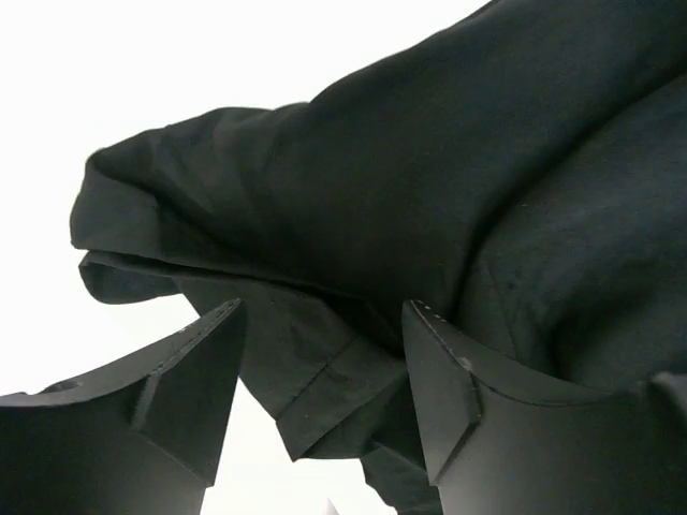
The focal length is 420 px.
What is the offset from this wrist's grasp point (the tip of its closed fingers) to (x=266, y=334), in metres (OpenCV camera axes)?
(-0.022, 0.011, 0.014)

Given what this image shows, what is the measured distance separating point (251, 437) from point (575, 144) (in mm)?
300

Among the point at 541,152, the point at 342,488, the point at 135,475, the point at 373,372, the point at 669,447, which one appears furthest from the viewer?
the point at 342,488

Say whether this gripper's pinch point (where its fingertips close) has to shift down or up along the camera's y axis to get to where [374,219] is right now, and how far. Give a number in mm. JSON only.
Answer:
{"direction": "up", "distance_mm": 31}

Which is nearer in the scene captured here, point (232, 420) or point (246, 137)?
point (246, 137)

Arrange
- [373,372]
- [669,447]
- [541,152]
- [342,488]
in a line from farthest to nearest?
[342,488]
[373,372]
[541,152]
[669,447]

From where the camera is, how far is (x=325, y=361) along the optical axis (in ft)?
0.53

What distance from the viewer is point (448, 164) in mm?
124

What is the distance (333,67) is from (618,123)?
3.51 inches

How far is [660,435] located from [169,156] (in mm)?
156

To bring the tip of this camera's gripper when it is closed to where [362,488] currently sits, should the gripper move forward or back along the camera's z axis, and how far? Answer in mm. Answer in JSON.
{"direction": "forward", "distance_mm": 135}

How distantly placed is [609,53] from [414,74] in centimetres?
4.8

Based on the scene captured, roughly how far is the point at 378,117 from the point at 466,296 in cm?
6.6

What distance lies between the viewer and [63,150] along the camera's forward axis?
23.4cm

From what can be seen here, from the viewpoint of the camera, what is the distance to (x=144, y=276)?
0.572 ft

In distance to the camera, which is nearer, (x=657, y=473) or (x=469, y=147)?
(x=657, y=473)

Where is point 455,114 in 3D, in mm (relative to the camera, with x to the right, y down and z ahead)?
(34, -42, 118)

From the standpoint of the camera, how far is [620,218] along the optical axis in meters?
0.12

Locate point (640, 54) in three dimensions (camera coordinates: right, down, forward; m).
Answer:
(0.076, -0.053, 0.104)

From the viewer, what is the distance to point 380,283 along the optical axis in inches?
5.92

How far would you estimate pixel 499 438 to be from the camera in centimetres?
6.1

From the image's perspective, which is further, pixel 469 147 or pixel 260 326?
pixel 260 326

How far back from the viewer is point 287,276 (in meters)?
0.16

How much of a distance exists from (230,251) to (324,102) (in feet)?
0.22

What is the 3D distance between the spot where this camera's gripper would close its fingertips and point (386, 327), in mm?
27

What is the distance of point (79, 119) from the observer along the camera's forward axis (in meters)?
0.22

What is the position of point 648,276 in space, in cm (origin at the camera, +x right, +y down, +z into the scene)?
(9.5, 0.4, 12.5)
